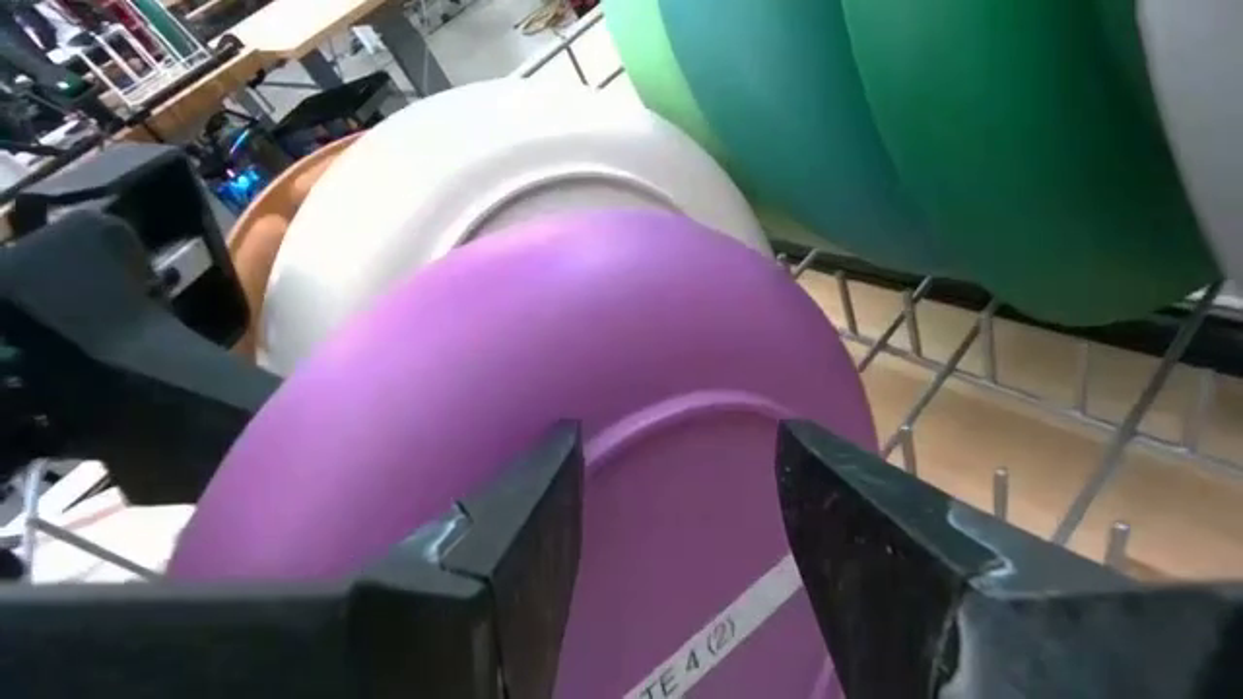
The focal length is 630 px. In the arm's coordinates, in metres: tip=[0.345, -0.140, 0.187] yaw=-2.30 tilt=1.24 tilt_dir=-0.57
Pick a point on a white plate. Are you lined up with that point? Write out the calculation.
White plate: at (507, 152)
Spot straight below the gripper: (720, 516)
Gap right in the image ≈ -0.040 m
Gap up in the image ≈ 0.111 m
Image right, in the arm's axes = (cos(yaw), sin(yaw)) = (cos(-2.30), sin(-2.30)) = (-0.666, -0.746)
Image up, in the arm's axes = (-sin(yaw), cos(yaw)) = (0.746, -0.666)
Move = gap right * image right + gap up * image up = -0.040 * (-0.666, -0.746) + 0.111 * (0.746, -0.666) = (0.109, -0.044) m
Target = tip + move = (0.345, -0.140) + (0.109, -0.044) = (0.454, -0.184) m
Length of the move = sqrt(0.109^2 + (-0.044)^2) = 0.118 m
Lined up (within 0.02 m)? 0.118 >= 0.02, so no
